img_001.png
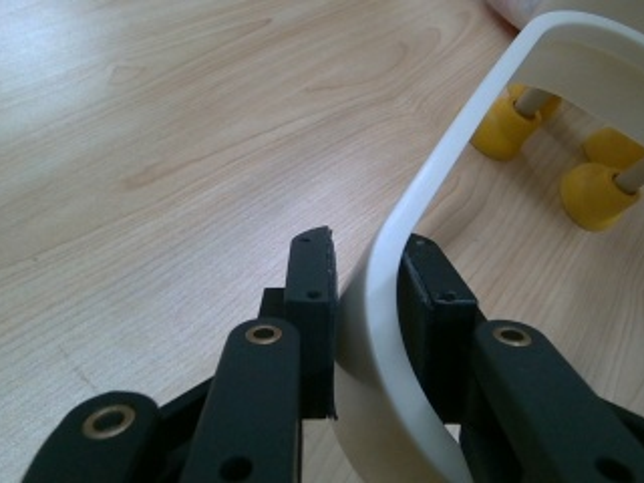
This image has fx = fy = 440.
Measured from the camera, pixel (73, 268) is 0.164 meters away.
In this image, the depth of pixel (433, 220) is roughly 0.228 meters.
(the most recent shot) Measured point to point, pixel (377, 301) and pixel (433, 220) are 0.155 meters apart.
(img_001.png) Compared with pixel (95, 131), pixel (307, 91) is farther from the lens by 0.052 meters.
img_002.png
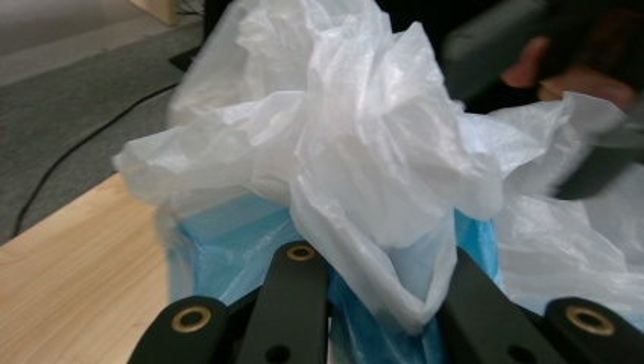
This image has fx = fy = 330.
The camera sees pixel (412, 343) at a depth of 0.069 meters.
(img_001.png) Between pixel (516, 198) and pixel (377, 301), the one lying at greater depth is pixel (516, 198).
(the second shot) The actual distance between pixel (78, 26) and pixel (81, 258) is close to 1.702 meters.
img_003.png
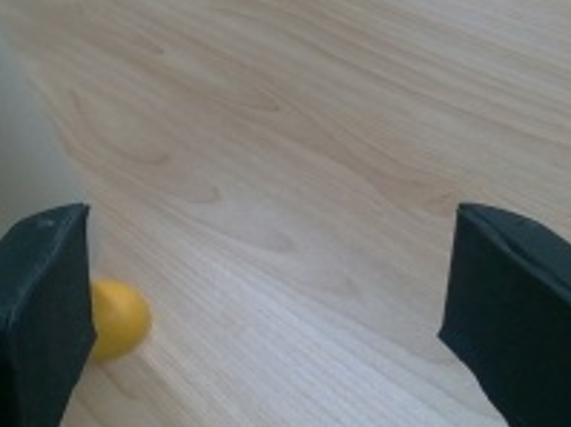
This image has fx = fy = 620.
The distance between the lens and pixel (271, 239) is 0.290 meters.
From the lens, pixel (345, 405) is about 0.240 meters away.
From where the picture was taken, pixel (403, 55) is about 0.351 meters away.
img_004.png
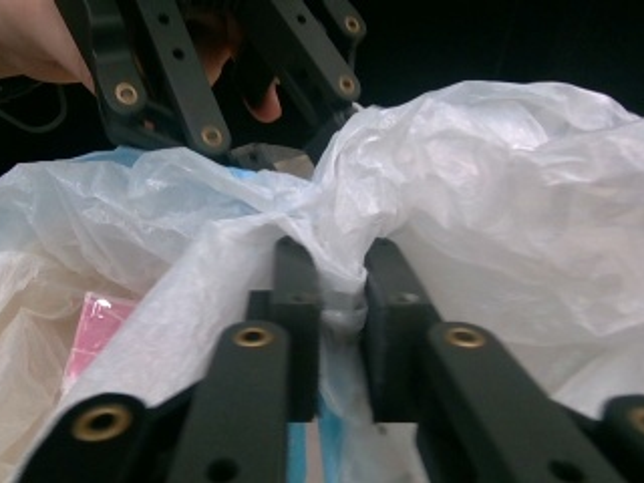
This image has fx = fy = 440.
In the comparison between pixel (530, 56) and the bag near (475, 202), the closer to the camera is the bag near (475, 202).
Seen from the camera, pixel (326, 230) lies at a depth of 0.093 meters.
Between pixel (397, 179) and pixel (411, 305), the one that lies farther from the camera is pixel (397, 179).
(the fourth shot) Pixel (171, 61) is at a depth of 0.111 meters.
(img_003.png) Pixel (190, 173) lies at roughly 0.323 meters from the camera.
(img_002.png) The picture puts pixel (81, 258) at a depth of 0.367 meters.
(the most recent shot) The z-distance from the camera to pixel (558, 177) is 0.116 meters.
